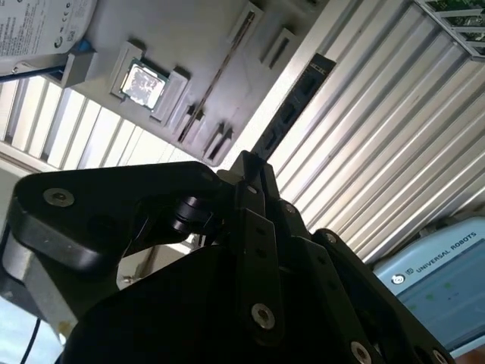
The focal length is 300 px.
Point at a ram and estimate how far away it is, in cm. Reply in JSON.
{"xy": [295, 102], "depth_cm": 13.8}
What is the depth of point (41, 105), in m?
0.313
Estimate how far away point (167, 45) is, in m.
0.275
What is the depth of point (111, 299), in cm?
6.1
